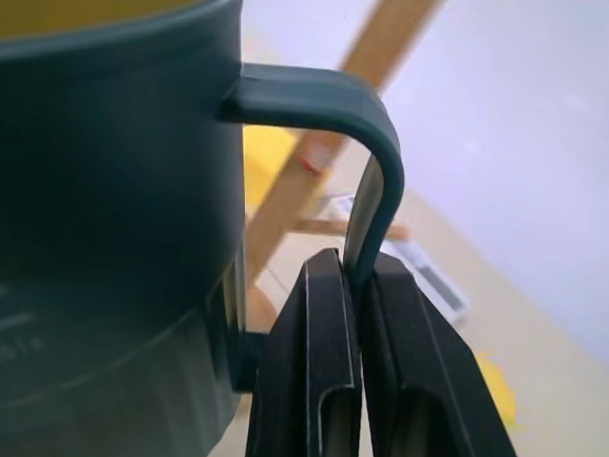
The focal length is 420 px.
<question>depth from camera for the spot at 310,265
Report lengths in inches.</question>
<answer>3.3 in</answer>
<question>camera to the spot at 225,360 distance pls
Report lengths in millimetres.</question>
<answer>92 mm</answer>
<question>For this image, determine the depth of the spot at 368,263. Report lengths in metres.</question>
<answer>0.077 m</answer>
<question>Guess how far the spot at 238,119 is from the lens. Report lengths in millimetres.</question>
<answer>65 mm</answer>
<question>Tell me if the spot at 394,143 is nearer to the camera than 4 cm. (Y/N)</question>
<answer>N</answer>
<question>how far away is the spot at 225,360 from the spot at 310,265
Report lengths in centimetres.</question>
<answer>3.0 cm</answer>
